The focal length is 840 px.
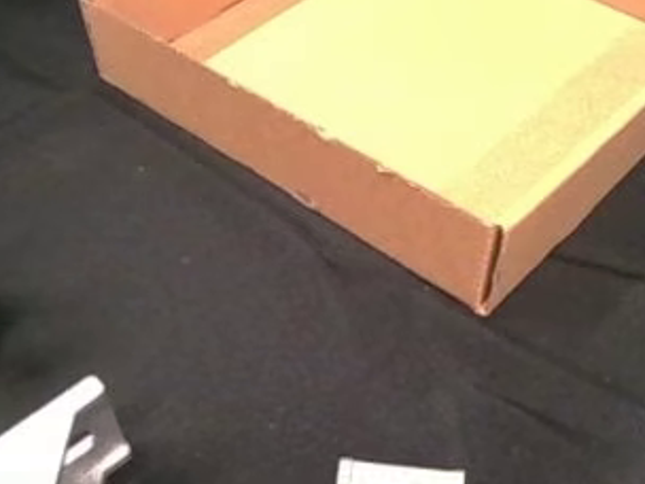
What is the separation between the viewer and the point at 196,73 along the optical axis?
1.010 ft

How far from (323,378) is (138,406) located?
0.187 ft

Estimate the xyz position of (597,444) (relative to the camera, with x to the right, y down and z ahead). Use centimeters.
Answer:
(8.2, 6.1, 24.4)

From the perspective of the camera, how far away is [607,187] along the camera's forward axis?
310 mm

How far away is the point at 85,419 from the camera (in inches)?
8.53

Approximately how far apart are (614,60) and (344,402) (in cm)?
21.6

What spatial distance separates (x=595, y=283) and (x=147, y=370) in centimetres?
15.4

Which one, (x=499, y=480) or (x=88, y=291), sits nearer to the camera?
(x=499, y=480)

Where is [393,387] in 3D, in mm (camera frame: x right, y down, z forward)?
(22, 45, 257)

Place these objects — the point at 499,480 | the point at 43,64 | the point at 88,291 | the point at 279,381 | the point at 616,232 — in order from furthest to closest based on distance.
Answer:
1. the point at 43,64
2. the point at 616,232
3. the point at 88,291
4. the point at 279,381
5. the point at 499,480

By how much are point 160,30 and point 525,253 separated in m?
0.192

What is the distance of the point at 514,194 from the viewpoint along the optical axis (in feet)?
1.028

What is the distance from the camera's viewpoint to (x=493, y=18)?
1.297ft

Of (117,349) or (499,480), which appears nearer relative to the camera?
(499,480)

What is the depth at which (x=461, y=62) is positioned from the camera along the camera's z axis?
0.370 meters

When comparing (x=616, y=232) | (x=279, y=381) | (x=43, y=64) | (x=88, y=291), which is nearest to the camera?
(x=279, y=381)

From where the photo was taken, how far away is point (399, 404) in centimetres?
25.3

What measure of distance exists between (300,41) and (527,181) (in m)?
0.126

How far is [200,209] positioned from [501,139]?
0.122 meters

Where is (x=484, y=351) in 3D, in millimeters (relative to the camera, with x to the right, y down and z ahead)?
(52, 35, 267)

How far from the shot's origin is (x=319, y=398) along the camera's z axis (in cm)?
25.4

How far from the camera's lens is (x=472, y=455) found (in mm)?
241

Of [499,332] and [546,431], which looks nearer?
[546,431]
